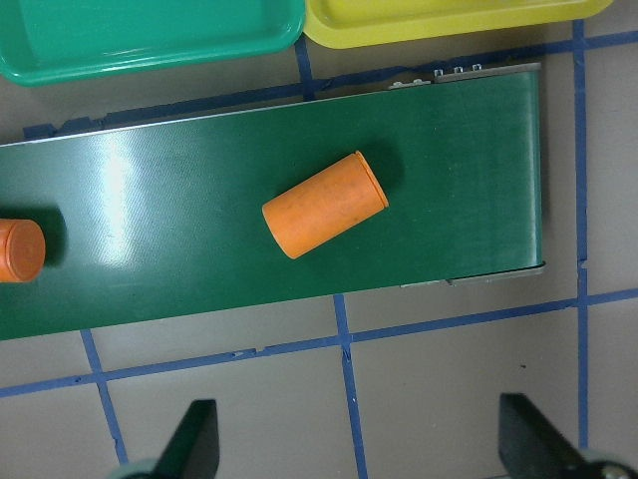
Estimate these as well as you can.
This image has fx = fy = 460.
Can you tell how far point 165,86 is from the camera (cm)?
39.5
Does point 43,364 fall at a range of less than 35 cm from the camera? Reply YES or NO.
NO
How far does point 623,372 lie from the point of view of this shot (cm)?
48.0
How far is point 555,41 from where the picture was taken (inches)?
15.6
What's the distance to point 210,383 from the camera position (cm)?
46.6
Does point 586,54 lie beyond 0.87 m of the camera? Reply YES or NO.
NO
